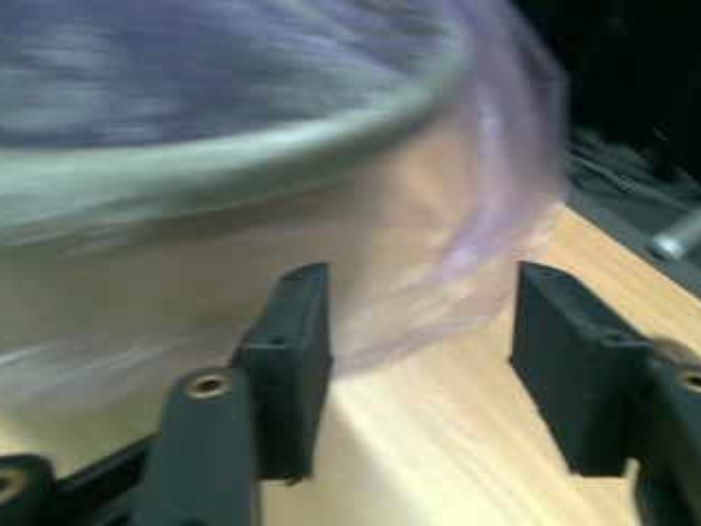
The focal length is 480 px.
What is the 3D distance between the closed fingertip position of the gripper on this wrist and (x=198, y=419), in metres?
0.065

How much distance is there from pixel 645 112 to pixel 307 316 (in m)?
2.173

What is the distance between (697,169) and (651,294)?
68.74 inches

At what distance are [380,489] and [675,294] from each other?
29.6cm

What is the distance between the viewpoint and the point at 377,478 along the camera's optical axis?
0.243m

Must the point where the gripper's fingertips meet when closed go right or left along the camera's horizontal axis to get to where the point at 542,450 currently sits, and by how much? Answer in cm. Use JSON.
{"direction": "right", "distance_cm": 9.3}

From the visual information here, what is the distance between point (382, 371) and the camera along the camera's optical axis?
28.9cm

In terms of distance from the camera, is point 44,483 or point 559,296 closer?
point 44,483

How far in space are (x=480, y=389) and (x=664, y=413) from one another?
0.777 feet

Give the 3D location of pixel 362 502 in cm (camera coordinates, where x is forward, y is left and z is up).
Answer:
(23.4, -0.6, -11.8)

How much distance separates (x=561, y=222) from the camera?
420 millimetres

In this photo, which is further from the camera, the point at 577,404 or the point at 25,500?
the point at 577,404

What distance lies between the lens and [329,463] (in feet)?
0.810

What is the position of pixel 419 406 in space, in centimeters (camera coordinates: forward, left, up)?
(27.5, -4.0, -8.3)

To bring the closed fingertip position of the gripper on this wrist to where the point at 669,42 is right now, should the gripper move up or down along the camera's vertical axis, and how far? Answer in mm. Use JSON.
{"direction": "up", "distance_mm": 803}

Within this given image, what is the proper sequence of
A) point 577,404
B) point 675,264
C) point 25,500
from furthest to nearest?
point 675,264
point 577,404
point 25,500

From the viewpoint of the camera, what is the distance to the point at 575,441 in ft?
0.248

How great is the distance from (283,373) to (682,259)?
1724 millimetres

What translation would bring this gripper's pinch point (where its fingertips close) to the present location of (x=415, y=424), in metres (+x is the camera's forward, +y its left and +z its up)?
(0.155, -0.021, -0.084)

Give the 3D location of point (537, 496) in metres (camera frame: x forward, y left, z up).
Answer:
(0.245, -0.099, -0.123)

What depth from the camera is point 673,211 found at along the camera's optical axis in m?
1.633

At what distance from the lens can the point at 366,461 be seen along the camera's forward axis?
0.249m

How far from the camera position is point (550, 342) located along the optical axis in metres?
0.083

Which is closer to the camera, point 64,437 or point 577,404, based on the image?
point 577,404

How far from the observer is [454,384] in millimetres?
287

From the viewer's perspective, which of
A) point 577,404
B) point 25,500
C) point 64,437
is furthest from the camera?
point 64,437
